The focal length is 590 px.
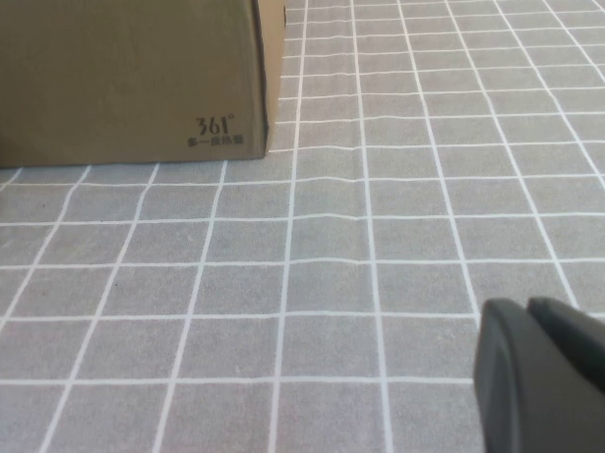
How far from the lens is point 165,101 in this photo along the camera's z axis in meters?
0.378

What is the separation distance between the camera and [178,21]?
13.49 inches

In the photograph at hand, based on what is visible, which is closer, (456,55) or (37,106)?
(37,106)

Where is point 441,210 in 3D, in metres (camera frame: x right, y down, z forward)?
(0.083, -0.009, 0.358)

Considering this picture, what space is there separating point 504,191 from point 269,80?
0.543 feet

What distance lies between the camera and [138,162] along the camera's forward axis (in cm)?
41.1

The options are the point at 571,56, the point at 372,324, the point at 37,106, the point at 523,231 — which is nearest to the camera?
the point at 372,324

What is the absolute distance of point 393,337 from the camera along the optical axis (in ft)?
0.933

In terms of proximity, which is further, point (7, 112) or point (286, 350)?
point (7, 112)

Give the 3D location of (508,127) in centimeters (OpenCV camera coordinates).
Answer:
(14.6, -7.1, 42.8)

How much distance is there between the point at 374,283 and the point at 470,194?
0.101 metres

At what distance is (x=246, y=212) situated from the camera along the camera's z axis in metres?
0.364

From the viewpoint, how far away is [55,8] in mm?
339

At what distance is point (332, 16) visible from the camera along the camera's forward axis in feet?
1.981

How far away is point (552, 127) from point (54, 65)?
0.335m

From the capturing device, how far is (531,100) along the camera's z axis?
0.455 metres

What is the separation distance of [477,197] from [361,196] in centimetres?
7.1

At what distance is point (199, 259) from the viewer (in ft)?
1.091

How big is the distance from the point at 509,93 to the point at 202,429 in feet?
1.149

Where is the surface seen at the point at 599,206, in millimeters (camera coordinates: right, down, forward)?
(175, -12, 355)

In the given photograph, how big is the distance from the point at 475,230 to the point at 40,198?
0.273 metres

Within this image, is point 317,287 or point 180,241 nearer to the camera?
point 317,287

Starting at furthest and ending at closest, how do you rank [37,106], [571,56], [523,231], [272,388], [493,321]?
[571,56] → [37,106] → [523,231] → [272,388] → [493,321]
